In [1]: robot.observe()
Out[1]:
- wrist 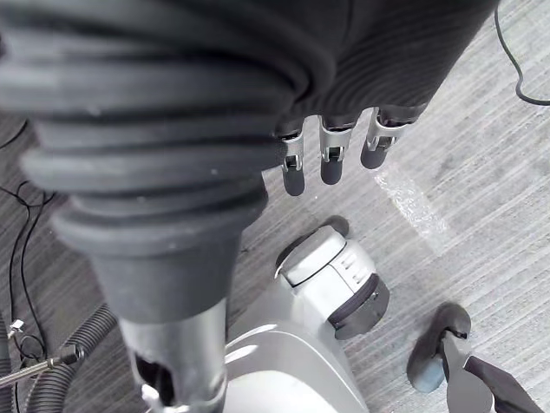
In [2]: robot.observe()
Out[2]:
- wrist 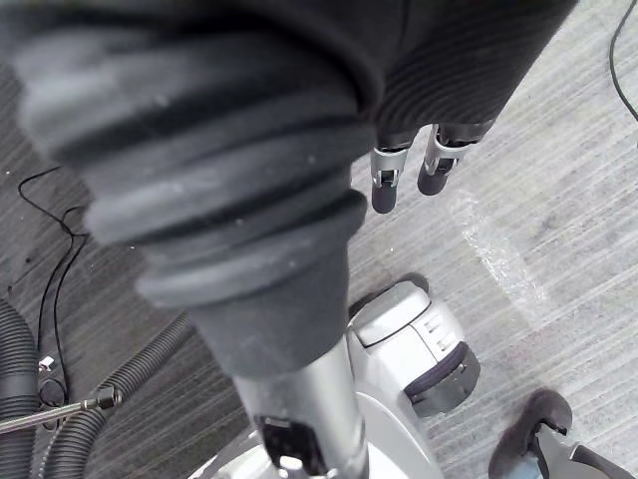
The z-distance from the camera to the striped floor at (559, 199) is 20.9 inches.
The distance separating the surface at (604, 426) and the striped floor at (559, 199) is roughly 15.6 inches.
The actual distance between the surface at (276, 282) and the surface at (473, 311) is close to 23.5 inches.
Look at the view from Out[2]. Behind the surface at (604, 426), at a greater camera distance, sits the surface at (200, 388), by 7.4 inches.
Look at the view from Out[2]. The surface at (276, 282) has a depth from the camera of 2.1 inches.
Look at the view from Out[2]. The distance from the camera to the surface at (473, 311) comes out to 21.8 inches.
